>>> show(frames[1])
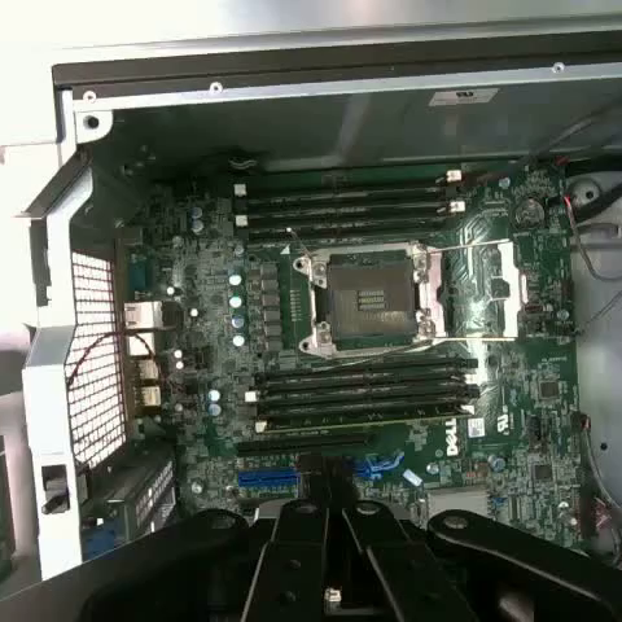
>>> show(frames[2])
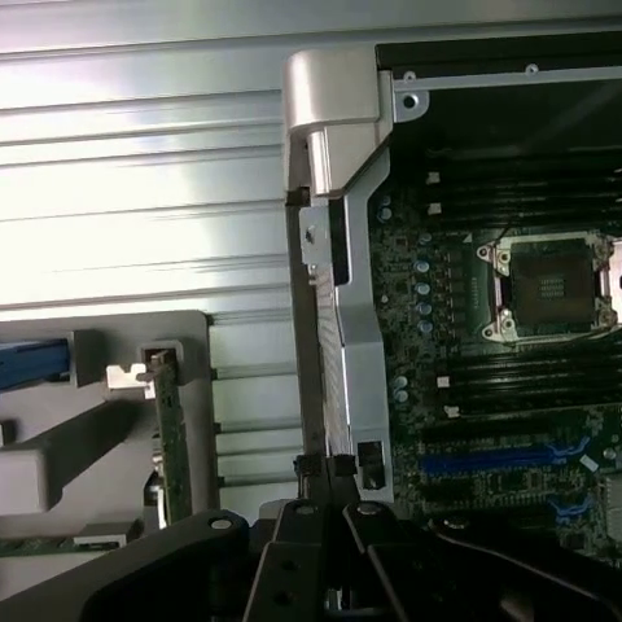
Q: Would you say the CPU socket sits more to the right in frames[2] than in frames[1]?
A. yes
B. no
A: A
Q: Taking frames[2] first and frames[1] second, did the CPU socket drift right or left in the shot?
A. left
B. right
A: A
